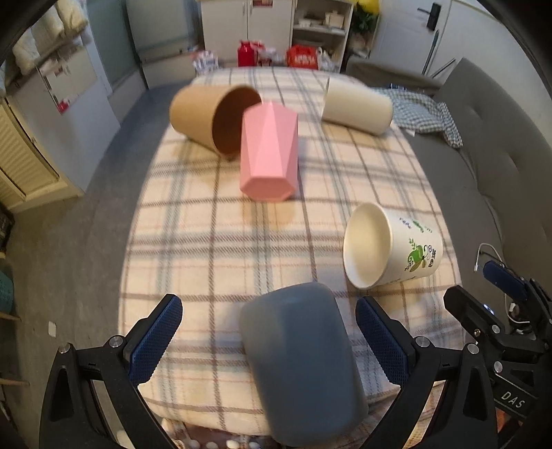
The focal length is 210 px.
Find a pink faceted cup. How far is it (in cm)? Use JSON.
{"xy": [269, 152], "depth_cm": 17.9}
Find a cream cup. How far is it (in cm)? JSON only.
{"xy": [359, 103], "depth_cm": 23.0}
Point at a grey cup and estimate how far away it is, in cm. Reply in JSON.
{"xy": [300, 359], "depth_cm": 9.9}
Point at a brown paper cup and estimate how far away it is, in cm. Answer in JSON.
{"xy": [210, 114], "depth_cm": 17.5}
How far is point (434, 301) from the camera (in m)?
0.173
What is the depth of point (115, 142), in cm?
101.6
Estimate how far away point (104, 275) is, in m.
0.670
